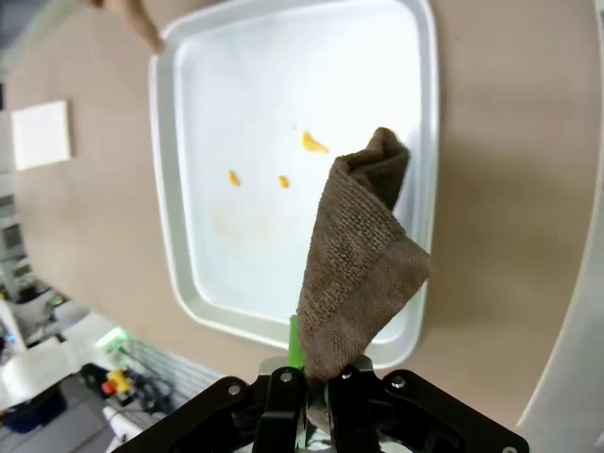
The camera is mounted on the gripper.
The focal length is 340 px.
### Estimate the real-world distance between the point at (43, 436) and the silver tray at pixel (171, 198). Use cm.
around 405.6 centimetres

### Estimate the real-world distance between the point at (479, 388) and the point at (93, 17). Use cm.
around 73.0 centimetres

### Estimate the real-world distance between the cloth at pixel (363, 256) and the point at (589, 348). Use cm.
around 32.2 centimetres

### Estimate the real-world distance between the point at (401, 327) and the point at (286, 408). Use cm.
around 25.9 centimetres

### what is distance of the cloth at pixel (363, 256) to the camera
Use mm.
around 101 millimetres

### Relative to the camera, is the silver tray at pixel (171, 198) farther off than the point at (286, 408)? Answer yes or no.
yes

